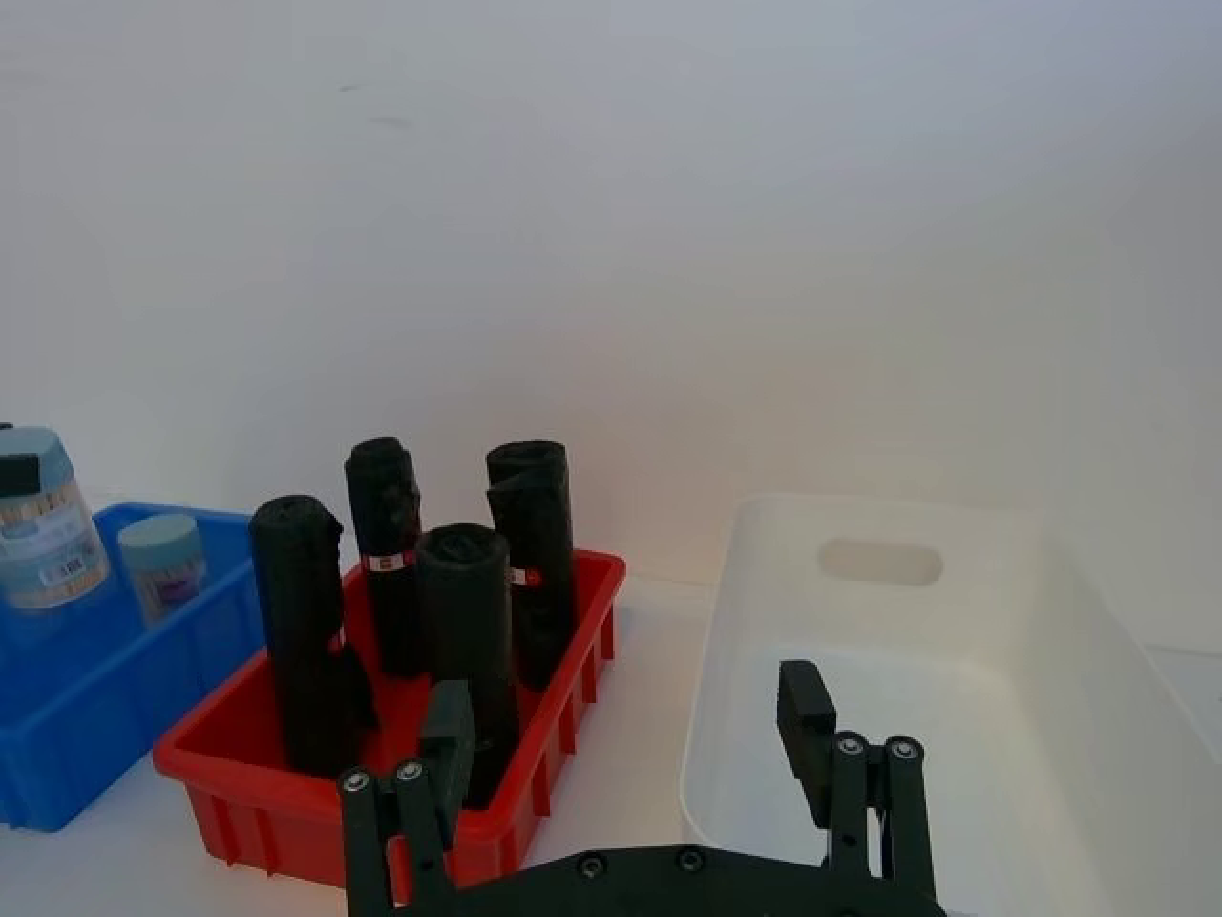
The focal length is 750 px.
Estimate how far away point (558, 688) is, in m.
0.395
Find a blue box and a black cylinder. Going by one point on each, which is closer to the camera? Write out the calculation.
Blue box: at (96, 682), depth ≈ 40.0 cm
Black cylinder: at (461, 558), depth ≈ 33.4 cm
Depths: 33.4 < 40.0
Closer to the camera: black cylinder
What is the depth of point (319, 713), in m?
0.397
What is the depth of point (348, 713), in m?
0.412
